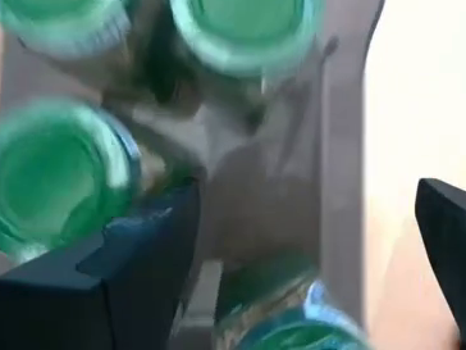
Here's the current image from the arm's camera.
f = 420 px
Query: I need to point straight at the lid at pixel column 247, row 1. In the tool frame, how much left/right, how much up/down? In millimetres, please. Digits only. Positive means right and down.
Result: (-13, -48)
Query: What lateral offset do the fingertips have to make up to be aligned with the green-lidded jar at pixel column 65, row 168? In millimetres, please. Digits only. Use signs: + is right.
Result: -60
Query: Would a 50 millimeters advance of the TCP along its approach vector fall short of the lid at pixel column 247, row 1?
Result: No.
